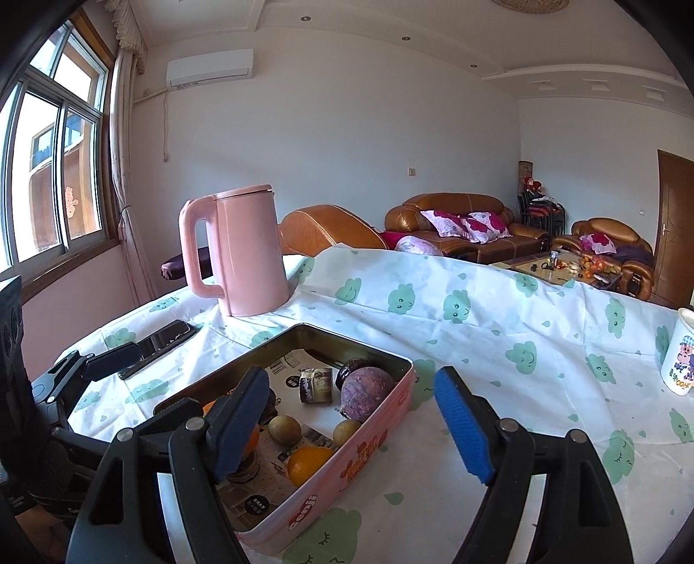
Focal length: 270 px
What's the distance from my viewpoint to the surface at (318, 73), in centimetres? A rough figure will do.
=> 192
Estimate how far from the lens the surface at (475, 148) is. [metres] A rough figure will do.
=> 2.97
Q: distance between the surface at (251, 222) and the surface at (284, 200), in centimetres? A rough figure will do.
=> 208
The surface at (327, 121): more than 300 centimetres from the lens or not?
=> Nope.
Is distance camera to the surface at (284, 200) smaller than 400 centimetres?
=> Yep.
